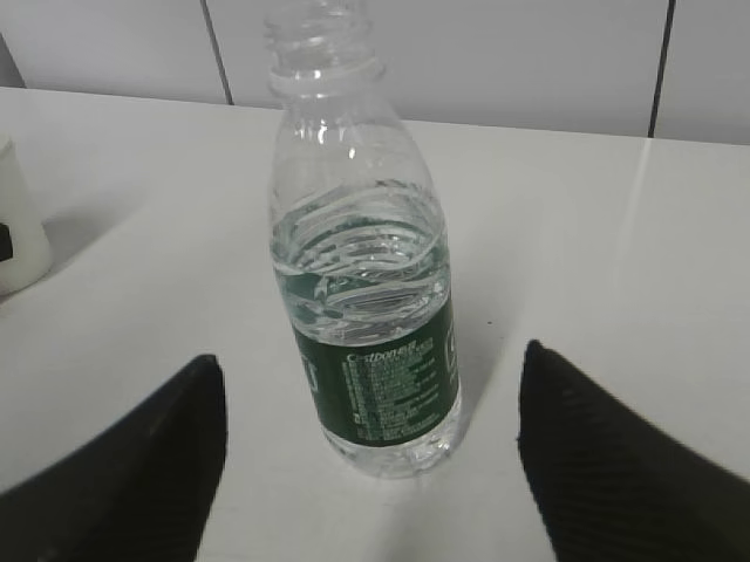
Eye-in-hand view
(1) If a fog effect that thickens with distance were added to this image, which of the bottle located at [358, 223] or the cup would look more washed out?
Solution: the cup
(2) In the camera's view, which direction should the gripper travel to get farther from the cup, right or left?
Solution: right
(3) Would a person facing the camera see the cup to the left of the bottle located at [358, 223]?
Solution: no
